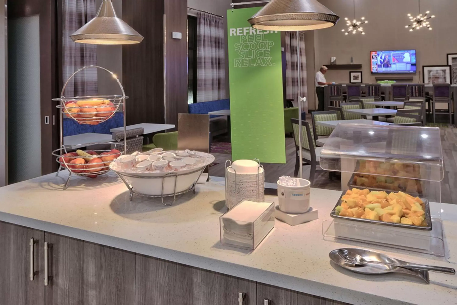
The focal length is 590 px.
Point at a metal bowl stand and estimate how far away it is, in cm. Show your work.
Position in the image: (162, 179)
Edge pixels: (126, 185), (195, 185)
Size in pixels = 195 - 126 = 69 px
Physical size: about 29.7 cm
Depth = focal length * physical size / size in pixels = 590 * 29.7 / 69 = 254.0 cm
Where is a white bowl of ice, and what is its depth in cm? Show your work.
Position in the image: (166, 175)
Edge pixels: (128, 181), (213, 161)
Size in pixels = sqrt((213 - 128)^2 + (181 - 161)^2) = 87 px
Physical size: about 36.8 cm
Depth = focal length * physical size / size in pixels = 590 * 36.8 / 87 = 249.6 cm
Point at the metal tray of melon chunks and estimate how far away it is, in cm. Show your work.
Position in the image: (385, 223)
Edge pixels: (332, 210), (430, 219)
Size in pixels = sqrt((430 - 332)^2 + (219 - 210)^2) = 98 px
Physical size: about 34.5 cm
Depth = focal length * physical size / size in pixels = 590 * 34.5 / 98 = 207.7 cm
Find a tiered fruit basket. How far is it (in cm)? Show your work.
Position in the image: (88, 117)
Edge pixels: (66, 188), (98, 66)
Size in pixels = sqrt((98 - 66)^2 + (188 - 66)^2) = 126 px
Physical size: about 60.2 cm
Depth = focal length * physical size / size in pixels = 590 * 60.2 / 126 = 281.9 cm
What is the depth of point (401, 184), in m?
2.29
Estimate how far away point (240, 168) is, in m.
2.35
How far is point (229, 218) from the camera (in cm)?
208.8
